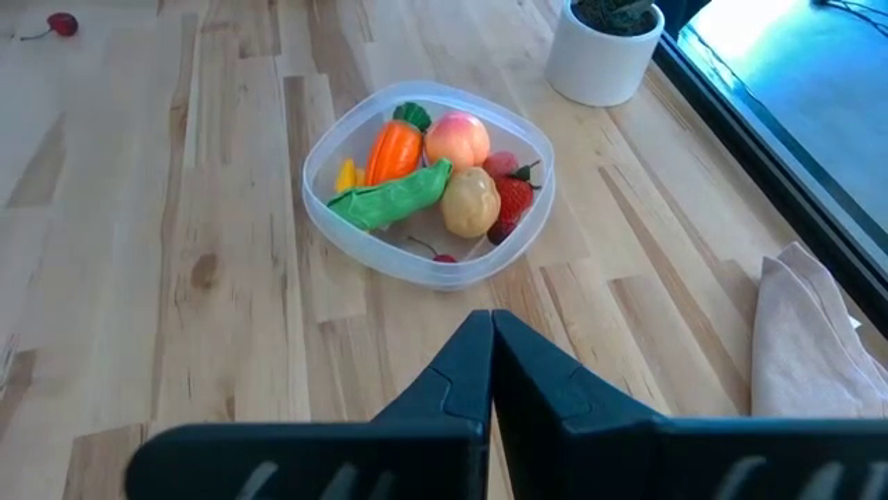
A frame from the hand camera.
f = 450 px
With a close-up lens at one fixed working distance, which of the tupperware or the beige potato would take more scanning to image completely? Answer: the tupperware
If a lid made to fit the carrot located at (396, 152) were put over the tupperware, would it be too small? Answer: yes
